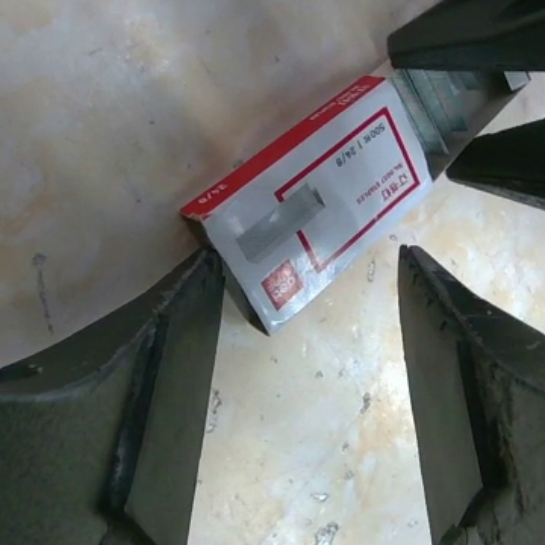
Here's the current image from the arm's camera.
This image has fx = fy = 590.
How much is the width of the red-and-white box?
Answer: about 3.8 centimetres
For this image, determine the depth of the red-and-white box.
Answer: about 15.1 centimetres
